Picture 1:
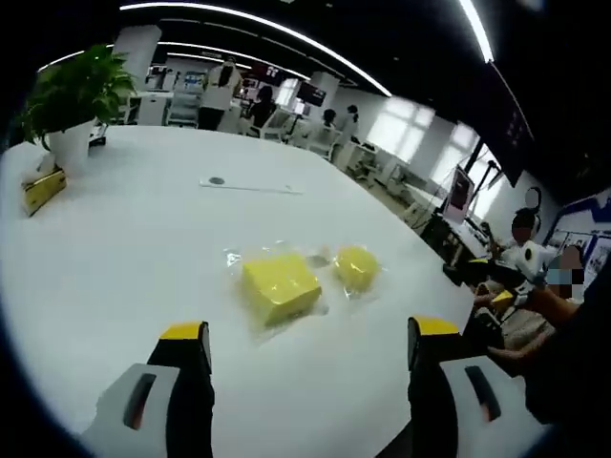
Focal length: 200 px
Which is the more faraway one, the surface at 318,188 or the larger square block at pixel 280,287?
the surface at 318,188

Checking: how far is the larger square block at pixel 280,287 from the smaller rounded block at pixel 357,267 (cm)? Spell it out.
sixteen centimetres

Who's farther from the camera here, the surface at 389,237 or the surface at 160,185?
the surface at 389,237

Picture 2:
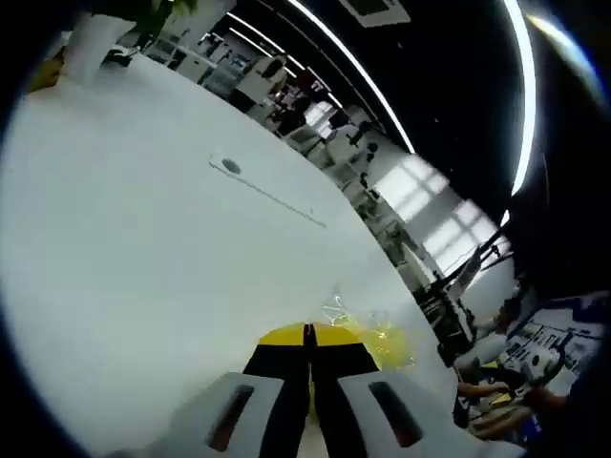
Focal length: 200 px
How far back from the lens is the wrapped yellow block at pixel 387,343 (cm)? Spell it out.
twenty-two centimetres

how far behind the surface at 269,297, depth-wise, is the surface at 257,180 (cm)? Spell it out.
seventeen centimetres

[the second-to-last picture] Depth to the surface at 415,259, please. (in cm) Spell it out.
fifty-five centimetres

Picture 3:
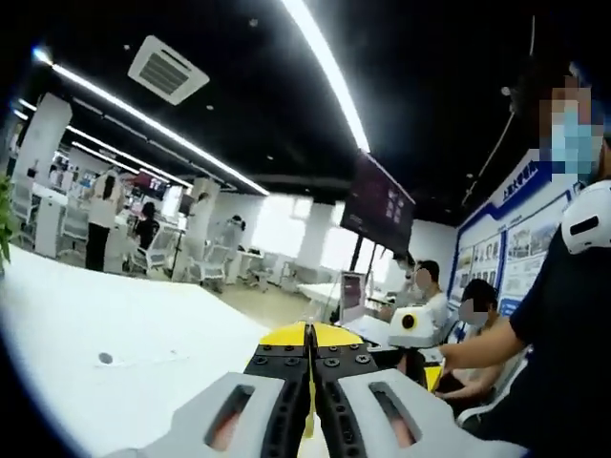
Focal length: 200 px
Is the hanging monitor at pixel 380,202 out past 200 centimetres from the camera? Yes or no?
no

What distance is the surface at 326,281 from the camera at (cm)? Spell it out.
four hundred sixty-four centimetres

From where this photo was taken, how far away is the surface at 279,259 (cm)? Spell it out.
five hundred twenty-one centimetres

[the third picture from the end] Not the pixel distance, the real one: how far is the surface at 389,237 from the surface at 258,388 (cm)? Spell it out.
fifty-five centimetres

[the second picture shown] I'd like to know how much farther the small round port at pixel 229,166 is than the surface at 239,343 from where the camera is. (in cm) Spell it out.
nineteen centimetres

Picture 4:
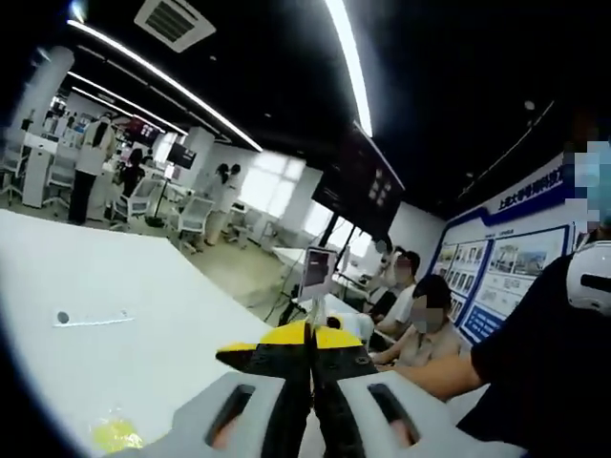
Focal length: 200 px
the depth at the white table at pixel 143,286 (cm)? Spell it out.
fifty centimetres

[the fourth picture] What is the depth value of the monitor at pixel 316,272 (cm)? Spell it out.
ninety-one centimetres

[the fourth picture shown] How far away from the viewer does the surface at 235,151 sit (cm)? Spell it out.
five hundred sixty-nine centimetres

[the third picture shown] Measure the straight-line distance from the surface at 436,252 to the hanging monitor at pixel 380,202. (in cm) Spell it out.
three hundred ninety-seven centimetres

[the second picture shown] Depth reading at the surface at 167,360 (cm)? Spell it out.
eight centimetres

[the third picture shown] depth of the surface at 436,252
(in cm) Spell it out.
three hundred eighty-seven centimetres

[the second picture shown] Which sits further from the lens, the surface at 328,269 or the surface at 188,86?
the surface at 188,86

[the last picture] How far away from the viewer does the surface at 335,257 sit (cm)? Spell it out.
one hundred nine centimetres

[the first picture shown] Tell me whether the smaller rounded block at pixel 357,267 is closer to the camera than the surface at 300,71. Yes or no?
yes

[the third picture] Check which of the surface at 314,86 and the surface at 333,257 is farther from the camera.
the surface at 333,257

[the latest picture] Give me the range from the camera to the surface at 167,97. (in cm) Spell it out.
three hundred thirty-three centimetres

